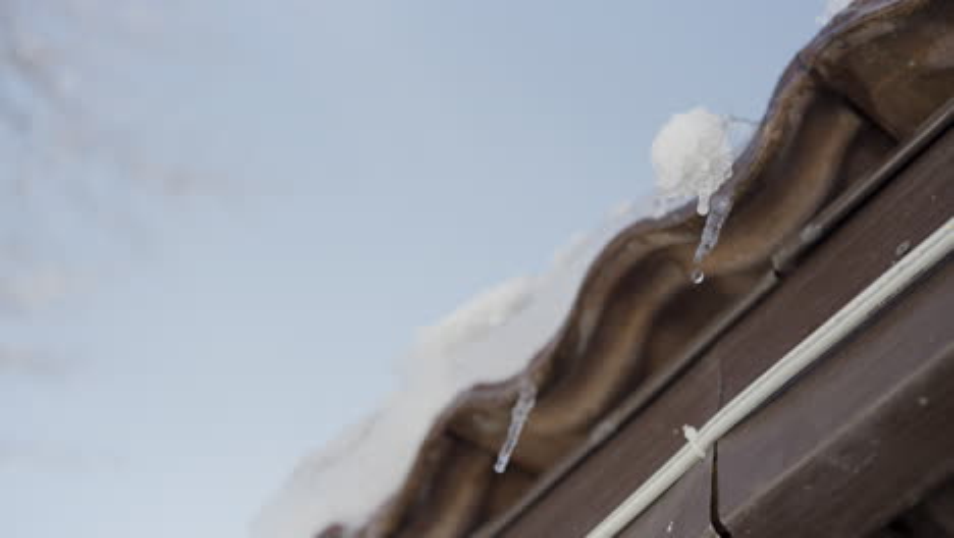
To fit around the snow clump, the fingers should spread 5.3 centimeters.
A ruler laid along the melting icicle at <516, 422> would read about 6.6 centimeters.
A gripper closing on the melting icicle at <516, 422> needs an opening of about 1.0 centimeters.
